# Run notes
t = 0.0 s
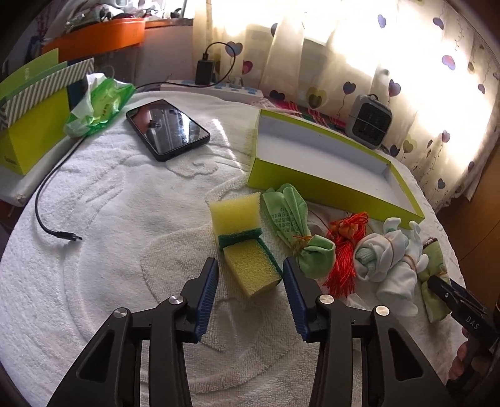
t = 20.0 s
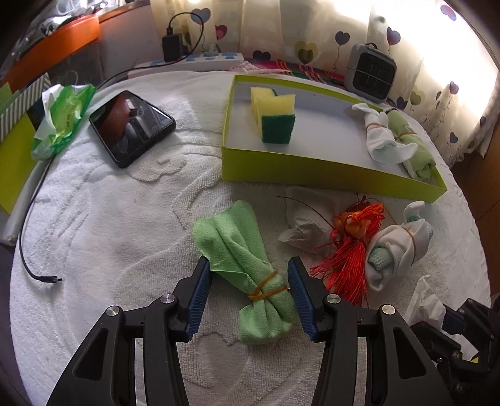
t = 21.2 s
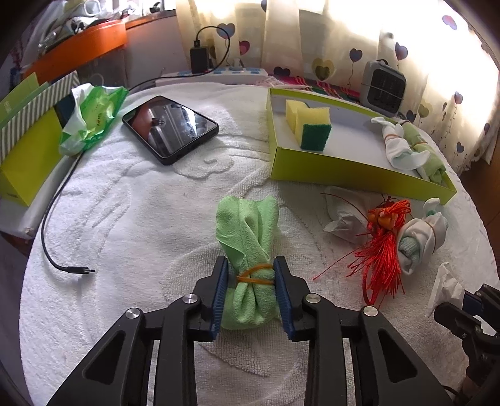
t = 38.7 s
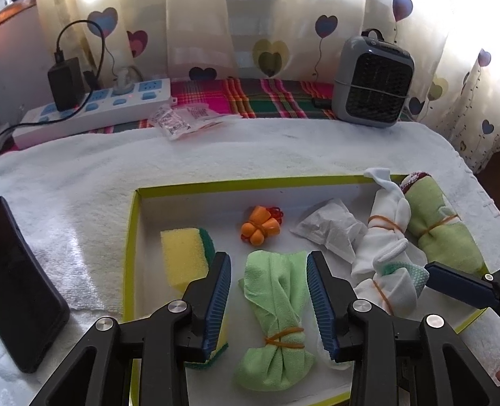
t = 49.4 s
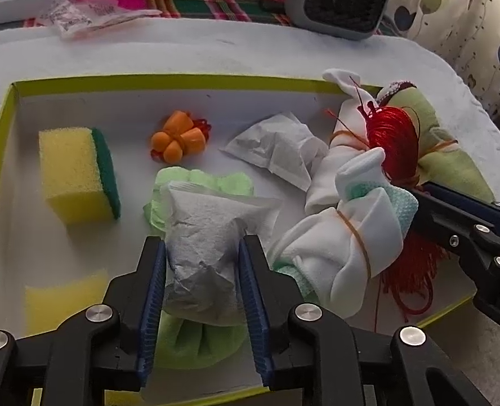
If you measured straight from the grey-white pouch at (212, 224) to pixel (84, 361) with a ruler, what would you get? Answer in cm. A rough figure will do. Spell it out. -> Seven centimetres.
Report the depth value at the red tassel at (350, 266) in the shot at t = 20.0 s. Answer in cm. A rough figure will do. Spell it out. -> Eleven centimetres.
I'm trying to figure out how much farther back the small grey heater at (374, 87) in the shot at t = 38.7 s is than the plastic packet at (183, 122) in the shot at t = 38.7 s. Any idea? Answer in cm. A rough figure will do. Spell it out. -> Four centimetres.
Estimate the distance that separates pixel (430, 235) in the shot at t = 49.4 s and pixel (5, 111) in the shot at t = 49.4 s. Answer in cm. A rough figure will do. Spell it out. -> Twenty centimetres.
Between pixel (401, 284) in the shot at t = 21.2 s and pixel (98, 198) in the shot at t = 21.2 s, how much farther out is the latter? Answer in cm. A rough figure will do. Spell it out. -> Three centimetres.
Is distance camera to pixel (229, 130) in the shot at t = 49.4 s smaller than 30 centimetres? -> Yes.
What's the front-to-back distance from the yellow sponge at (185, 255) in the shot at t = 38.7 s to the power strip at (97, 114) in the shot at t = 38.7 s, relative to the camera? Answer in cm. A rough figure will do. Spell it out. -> Thirteen centimetres.
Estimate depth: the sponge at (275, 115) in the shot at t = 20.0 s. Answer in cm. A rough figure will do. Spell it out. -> Fourteen centimetres.
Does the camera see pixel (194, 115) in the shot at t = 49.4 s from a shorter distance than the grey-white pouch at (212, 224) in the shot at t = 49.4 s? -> No.
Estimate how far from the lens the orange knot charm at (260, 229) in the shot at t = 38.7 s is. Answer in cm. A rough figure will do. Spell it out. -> Seventeen centimetres.
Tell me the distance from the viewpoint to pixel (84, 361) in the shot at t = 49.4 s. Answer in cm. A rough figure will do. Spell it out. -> Six centimetres.
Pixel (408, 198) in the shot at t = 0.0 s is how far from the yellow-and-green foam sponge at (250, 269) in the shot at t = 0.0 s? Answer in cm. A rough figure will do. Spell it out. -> Thirty-one centimetres.
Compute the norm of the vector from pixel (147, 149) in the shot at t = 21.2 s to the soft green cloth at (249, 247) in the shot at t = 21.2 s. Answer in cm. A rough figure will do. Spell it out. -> Seventeen centimetres.
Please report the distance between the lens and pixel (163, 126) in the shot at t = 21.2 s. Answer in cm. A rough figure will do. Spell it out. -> Twenty centimetres.
